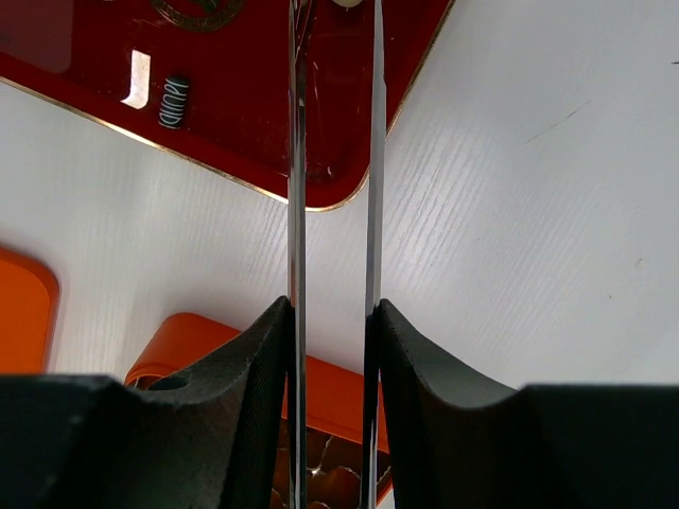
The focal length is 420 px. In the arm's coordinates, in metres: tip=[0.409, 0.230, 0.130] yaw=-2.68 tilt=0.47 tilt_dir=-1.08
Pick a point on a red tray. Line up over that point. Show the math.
Red tray: at (67, 48)
Spot straight below the gripper: (339, 211)
Gap right in the image ≈ -0.140 m
Gap up in the image ≈ 0.089 m
Image right, in the arm's axes = (cos(yaw), sin(yaw)) = (cos(-2.68), sin(-2.68)) = (-0.895, -0.445)
Image up, in the arm's axes = (-sin(yaw), cos(yaw)) = (0.445, -0.895)
Move = gap right · image right + gap up · image up = -0.140 · (-0.895, -0.445) + 0.089 · (0.445, -0.895) = (0.165, -0.017) m
New position = tip + move = (0.409, 0.230) + (0.165, -0.017) = (0.574, 0.213) m
Distance to move = √(0.165² + (-0.017)²) = 0.166 m
Lined up before moving (within 0.02 m)? 0.166 ≥ 0.02, so no
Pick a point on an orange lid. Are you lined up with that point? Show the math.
Orange lid: at (29, 286)
Spot straight below the gripper: (339, 211)
Gap right in the image ≈ -0.201 m
Gap up in the image ≈ -0.051 m
Image right, in the arm's axes = (cos(yaw), sin(yaw)) = (cos(-2.68), sin(-2.68)) = (-0.895, -0.445)
Image up, in the arm's axes = (-sin(yaw), cos(yaw)) = (0.445, -0.895)
Move = gap right · image right + gap up · image up = -0.201 · (-0.895, -0.445) + (-0.051) · (0.445, -0.895) = (0.157, 0.135) m
New position = tip + move = (0.409, 0.230) + (0.157, 0.135) = (0.566, 0.365) m
Distance to move = √(0.157² + 0.135²) = 0.207 m
Lined up (within 0.02 m)? 0.207 ≥ 0.02, so no
